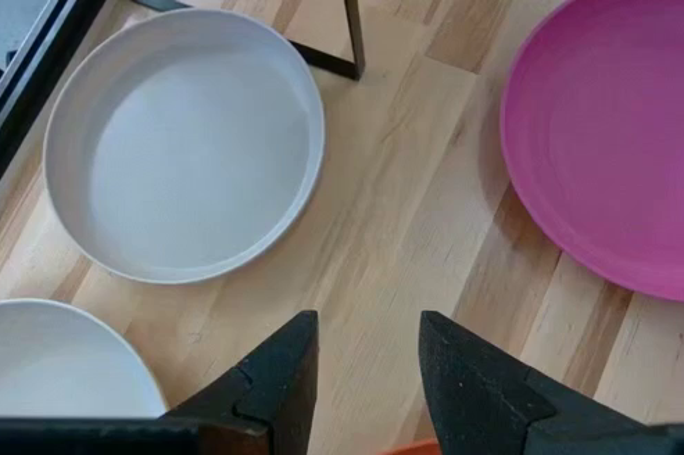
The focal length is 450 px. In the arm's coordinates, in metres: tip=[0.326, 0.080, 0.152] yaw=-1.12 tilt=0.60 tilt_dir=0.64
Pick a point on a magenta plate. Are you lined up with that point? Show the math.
Magenta plate: pixel (638, 106)
Spot straight below the gripper: (387, 350)
Error right in the image ≈ 0.159 m
Error up in the image ≈ 0.145 m
Image right, in the arm's axes = (cos(yaw), sin(yaw)) = (cos(-1.12), sin(-1.12)) = (0.436, -0.900)
Image up, in the arm's axes = (-sin(yaw), cos(yaw)) = (0.900, 0.436)
Move = error right × image right + error up × image up = 0.159 × (0.436, -0.900) + 0.145 × (0.900, 0.436) = (0.200, -0.080) m
New position = tip + move = (0.326, 0.080) + (0.200, -0.080) = (0.526, 0.000) m
Distance to move = √(0.200² + (-0.080)²) = 0.215 m
Lined up (within 0.02 m)? 0.215 ≥ 0.02, so no
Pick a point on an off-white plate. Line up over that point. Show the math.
Off-white plate: pixel (185, 139)
Spot straight below the gripper: (387, 350)
Error right in the image ≈ -0.132 m
Error up in the image ≈ 0.142 m
Image right, in the arm's axes = (cos(yaw), sin(yaw)) = (cos(-1.12), sin(-1.12)) = (0.436, -0.900)
Image up, in the arm's axes = (-sin(yaw), cos(yaw)) = (0.900, 0.436)
Move = error right × image right + error up × image up = -0.132 × (0.436, -0.900) + 0.142 × (0.900, 0.436) = (0.070, 0.181) m
New position = tip + move = (0.326, 0.080) + (0.070, 0.181) = (0.396, 0.261) m
Distance to move = √(0.070² + 0.181²) = 0.194 m
Lined up to begin with (within 0.02 m)? 0.194 ≥ 0.02, so no
